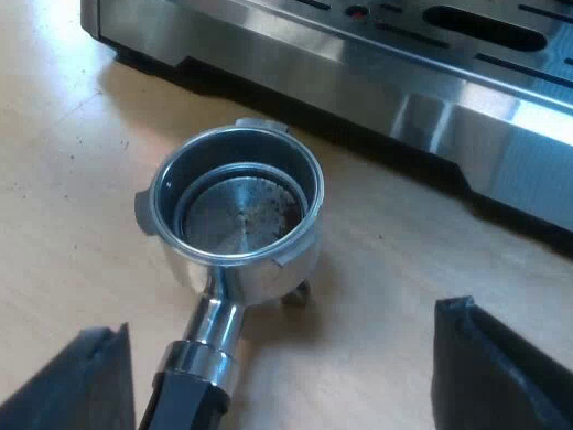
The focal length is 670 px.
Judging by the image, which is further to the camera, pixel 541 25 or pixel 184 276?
pixel 541 25

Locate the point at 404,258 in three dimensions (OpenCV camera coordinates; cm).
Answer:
(5.1, 1.9, 29.0)

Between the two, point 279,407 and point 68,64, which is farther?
point 68,64

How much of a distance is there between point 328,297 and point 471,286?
0.06 m

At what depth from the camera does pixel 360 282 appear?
282 millimetres

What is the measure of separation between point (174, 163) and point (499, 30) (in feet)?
0.55

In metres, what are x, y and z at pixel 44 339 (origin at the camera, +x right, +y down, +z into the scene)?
(-0.096, 0.049, 0.267)

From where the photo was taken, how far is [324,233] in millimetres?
302

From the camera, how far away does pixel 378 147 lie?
13.37 inches

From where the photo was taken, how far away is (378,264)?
0.29 m

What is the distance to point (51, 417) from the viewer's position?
0.08 metres

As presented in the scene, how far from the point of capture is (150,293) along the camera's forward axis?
281mm

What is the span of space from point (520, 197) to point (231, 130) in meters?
0.12

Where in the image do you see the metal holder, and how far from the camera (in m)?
[237,210], 0.249 m

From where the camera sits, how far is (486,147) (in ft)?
0.92

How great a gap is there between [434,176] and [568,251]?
0.07 m

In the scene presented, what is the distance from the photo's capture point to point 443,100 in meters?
0.28
